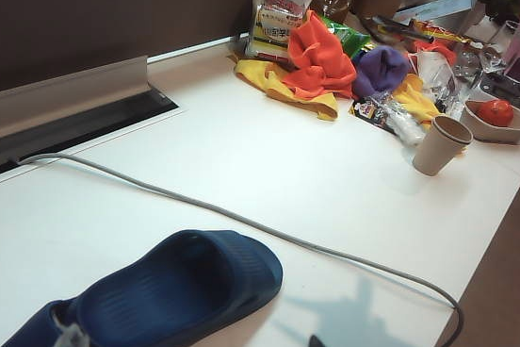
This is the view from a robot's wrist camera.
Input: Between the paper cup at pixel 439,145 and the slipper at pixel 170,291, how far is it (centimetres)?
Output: That's roughly 58.8 cm.
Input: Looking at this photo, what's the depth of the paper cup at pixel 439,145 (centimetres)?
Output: The depth is 79.8 cm.
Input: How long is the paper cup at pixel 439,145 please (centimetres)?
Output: Best guess, 11.5 cm.
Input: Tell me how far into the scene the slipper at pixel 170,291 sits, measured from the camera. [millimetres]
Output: Looks like 468 mm.
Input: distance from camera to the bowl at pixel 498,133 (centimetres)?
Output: Estimated at 98.1 cm.
